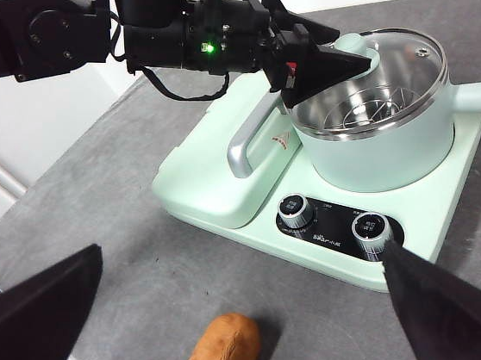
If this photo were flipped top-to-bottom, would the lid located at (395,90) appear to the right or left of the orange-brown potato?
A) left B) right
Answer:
B) right
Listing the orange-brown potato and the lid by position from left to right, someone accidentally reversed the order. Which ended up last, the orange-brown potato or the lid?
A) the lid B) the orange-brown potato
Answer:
B) the orange-brown potato
